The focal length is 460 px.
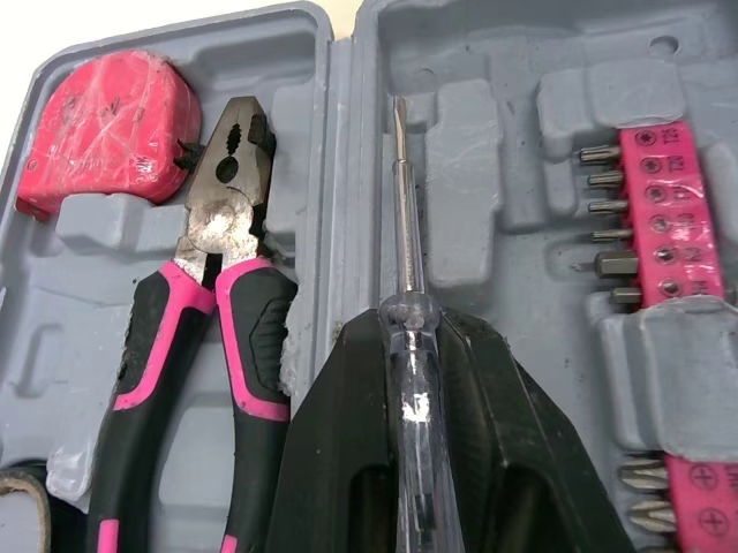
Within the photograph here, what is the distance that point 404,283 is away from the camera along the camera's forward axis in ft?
0.349

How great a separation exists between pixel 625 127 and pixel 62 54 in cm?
19.5

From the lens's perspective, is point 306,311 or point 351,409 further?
point 306,311

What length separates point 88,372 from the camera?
12.8 centimetres

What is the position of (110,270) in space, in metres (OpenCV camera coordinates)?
(-0.085, -0.003, 0.148)

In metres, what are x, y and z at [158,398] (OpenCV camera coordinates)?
(-0.057, 0.032, 0.121)

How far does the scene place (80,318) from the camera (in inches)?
5.79

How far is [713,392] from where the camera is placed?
0.295ft

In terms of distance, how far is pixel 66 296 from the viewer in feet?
0.494

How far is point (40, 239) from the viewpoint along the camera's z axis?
0.525ft

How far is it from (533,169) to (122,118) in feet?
0.433

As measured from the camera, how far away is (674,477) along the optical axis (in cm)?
8.8

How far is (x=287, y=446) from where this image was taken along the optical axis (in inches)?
2.45

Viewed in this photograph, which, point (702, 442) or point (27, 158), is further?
point (27, 158)

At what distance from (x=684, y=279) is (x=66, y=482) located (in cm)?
15.9

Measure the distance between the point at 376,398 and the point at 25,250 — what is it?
153 millimetres

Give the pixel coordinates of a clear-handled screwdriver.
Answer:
(407, 346)

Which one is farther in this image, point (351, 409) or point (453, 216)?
point (453, 216)
